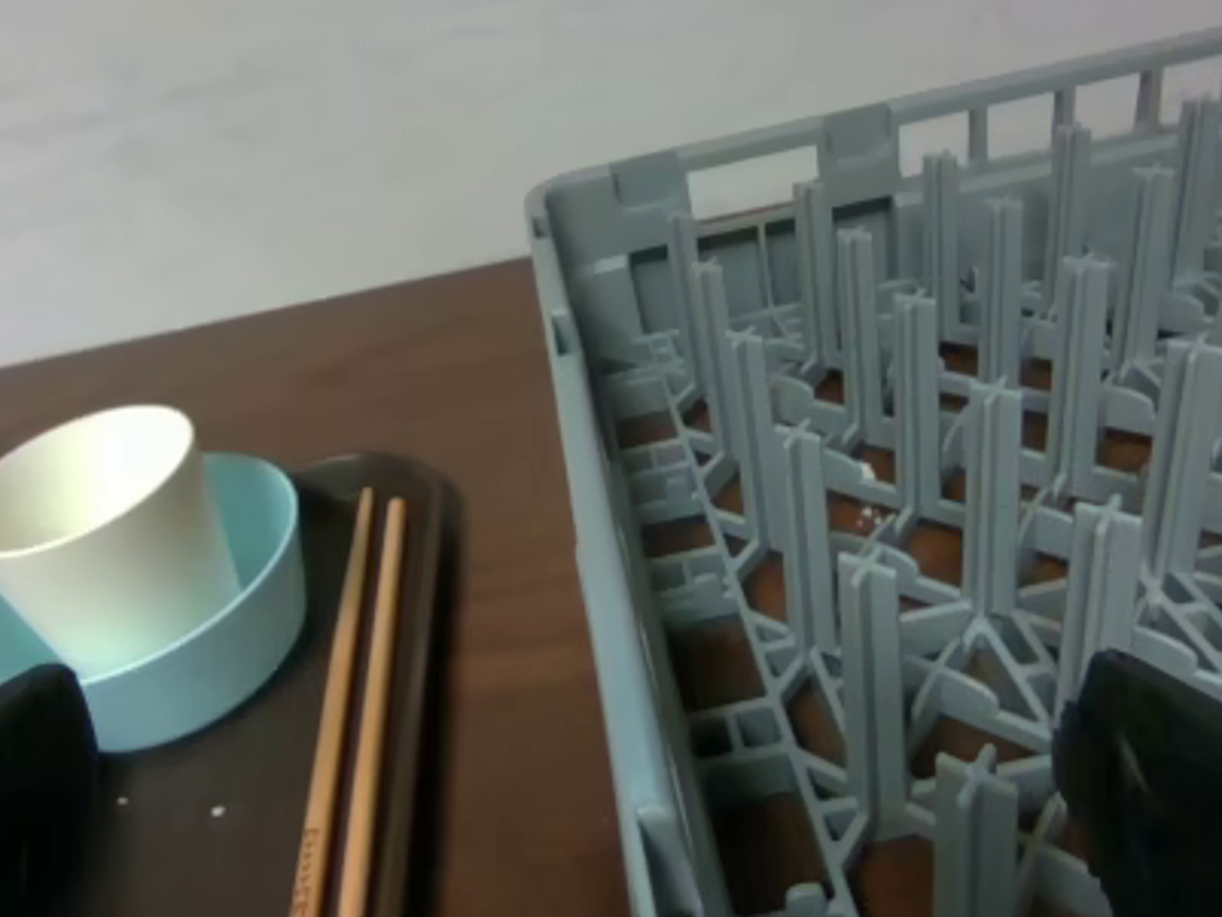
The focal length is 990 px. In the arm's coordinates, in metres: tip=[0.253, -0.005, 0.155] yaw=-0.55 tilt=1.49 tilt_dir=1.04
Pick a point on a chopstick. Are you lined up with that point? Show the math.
Chopstick: pixel (309, 891)
Where the gripper would land, going straight down: below the image
Error right in the image ~ -0.106 m
Error up in the image ~ 0.098 m
Image right, in the arm's axes = (cos(yaw), sin(yaw)) = (cos(-0.55), sin(-0.55)) = (0.853, -0.523)
Image up, in the arm's axes = (-sin(yaw), cos(yaw)) = (0.523, 0.853)
Move = error right * image right + error up * image up = -0.106 * (0.853, -0.523) + 0.098 * (0.523, 0.853) = (-0.039, 0.139) m
Goal = tip + move = (0.253, -0.005) + (-0.039, 0.139) = (0.214, 0.134) m
Length of the move = sqrt((-0.039)**2 + 0.139**2) = 0.144 m
Lined up (within 0.02 m)? 0.144 >= 0.02, so no
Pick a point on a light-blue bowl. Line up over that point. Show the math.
Light-blue bowl: pixel (153, 699)
Where the gripper would land, going straight down: below the image
Error right in the image ~ -0.164 m
Error up in the image ~ 0.156 m
Image right, in the arm's axes = (cos(yaw), sin(yaw)) = (cos(-0.55), sin(-0.55)) = (0.853, -0.523)
Image up, in the arm's axes = (-sin(yaw), cos(yaw)) = (0.523, 0.853)
Move = error right * image right + error up * image up = -0.164 * (0.853, -0.523) + 0.156 * (0.523, 0.853) = (-0.058, 0.219) m
Goal = tip + move = (0.253, -0.005) + (-0.058, 0.219) = (0.195, 0.214) m
Length of the move = sqrt((-0.058)**2 + 0.219**2) = 0.227 m
Lined up before moving (within 0.02 m)? 0.227 >= 0.02, so no
